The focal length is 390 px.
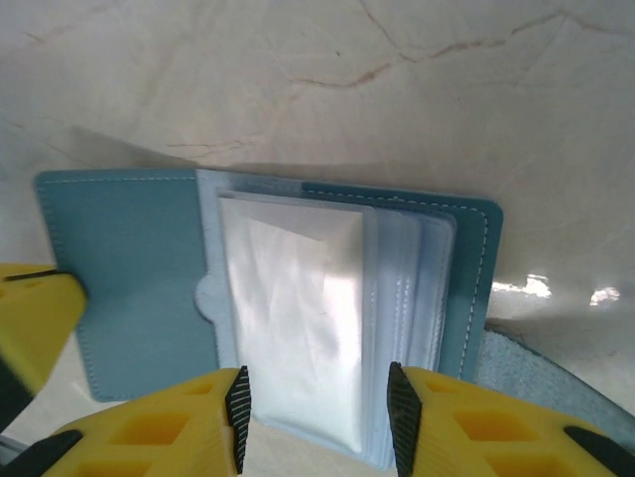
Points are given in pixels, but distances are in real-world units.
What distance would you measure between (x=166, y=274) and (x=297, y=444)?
0.096 metres

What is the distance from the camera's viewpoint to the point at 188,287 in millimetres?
153

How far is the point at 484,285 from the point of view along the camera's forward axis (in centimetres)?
11.4

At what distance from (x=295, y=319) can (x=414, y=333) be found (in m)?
0.039

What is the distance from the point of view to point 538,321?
116 millimetres

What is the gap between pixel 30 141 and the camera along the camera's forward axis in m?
0.165

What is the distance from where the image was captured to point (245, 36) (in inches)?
4.56

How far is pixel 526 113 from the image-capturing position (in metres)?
0.098

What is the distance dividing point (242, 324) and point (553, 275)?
0.102 metres

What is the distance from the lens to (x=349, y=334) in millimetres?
126

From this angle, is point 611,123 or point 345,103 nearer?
point 611,123

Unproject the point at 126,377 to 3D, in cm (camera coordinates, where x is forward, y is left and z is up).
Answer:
(17.0, 8.4, -6.1)

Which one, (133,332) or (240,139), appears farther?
(133,332)

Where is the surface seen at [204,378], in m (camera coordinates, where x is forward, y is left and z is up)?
(0.082, 0.024, -0.030)

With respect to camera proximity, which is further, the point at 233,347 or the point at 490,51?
the point at 233,347

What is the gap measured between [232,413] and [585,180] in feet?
0.330

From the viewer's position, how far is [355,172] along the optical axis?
0.392ft

